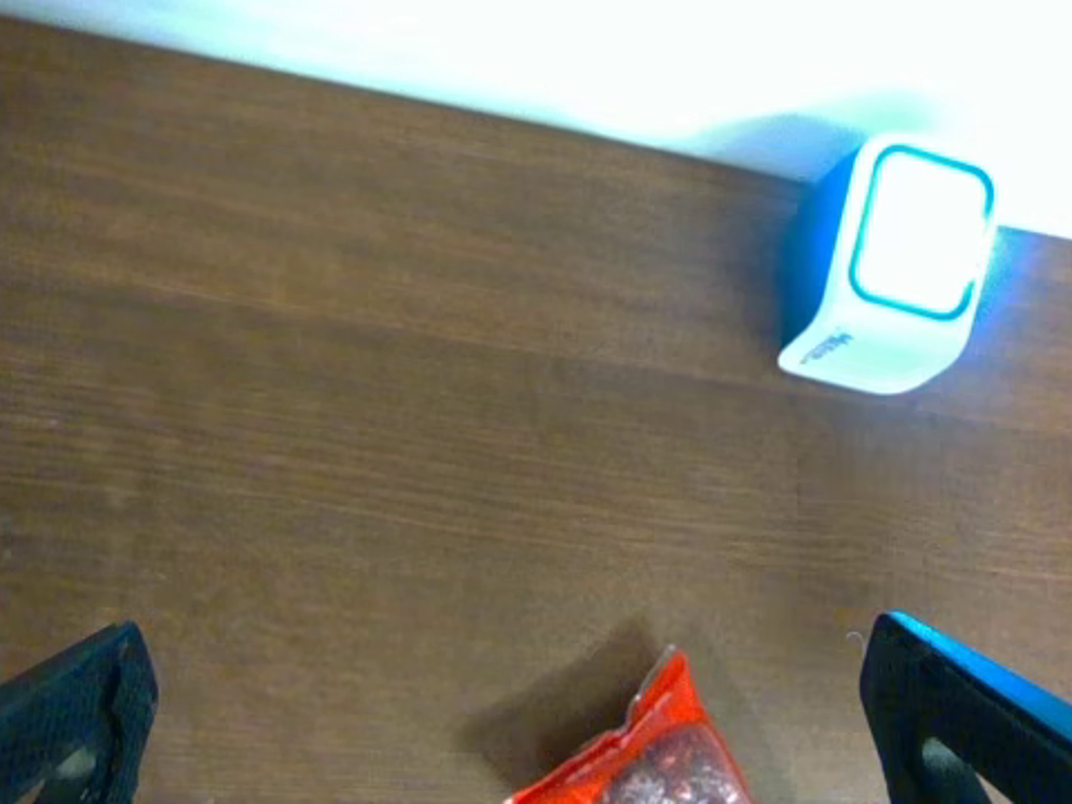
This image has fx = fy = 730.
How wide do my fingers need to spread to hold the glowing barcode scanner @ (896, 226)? roughly 10.5 cm
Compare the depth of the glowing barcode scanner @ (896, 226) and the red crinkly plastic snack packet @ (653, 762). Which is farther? the glowing barcode scanner
